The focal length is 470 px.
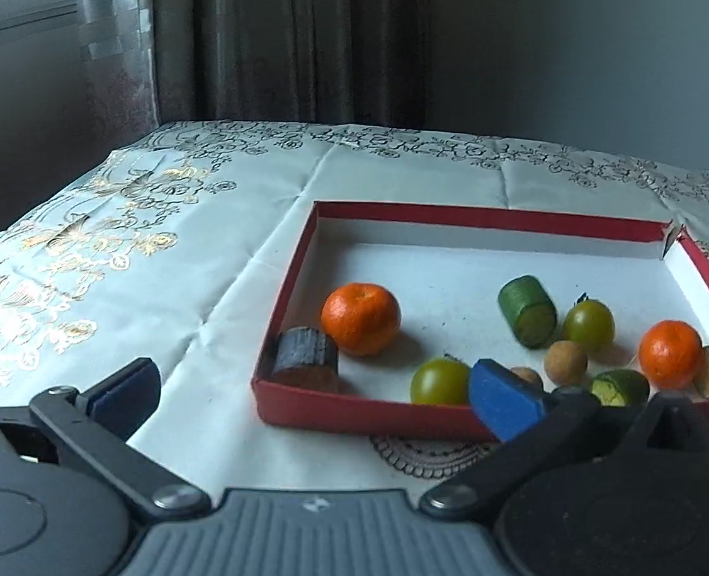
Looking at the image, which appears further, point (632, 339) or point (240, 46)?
point (240, 46)

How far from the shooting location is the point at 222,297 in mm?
319

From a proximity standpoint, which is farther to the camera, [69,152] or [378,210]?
[69,152]

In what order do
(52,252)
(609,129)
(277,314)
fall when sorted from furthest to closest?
(609,129) → (52,252) → (277,314)

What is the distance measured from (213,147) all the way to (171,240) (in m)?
0.223

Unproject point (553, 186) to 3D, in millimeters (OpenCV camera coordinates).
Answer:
(222, -108, 480)

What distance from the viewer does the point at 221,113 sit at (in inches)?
28.59

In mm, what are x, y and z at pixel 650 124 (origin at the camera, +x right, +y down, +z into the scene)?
(756, -388, 958)

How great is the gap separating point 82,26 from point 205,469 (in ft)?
2.500

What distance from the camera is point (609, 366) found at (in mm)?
267

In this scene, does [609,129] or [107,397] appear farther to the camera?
[609,129]

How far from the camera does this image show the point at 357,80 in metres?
1.106

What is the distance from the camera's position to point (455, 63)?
3.908 ft

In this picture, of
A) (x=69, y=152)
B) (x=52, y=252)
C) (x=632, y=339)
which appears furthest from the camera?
(x=69, y=152)

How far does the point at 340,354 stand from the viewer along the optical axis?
0.906 feet

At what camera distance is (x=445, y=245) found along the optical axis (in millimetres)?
368

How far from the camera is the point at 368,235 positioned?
36.9 cm

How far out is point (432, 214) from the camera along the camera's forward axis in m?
0.360

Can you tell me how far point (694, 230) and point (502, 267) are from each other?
27.0 cm

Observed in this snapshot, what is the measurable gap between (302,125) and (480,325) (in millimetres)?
443

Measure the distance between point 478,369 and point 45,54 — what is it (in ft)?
2.778

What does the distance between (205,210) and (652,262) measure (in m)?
0.412

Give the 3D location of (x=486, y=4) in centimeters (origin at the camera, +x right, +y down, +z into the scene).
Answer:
(36.8, -74.2, 105.0)
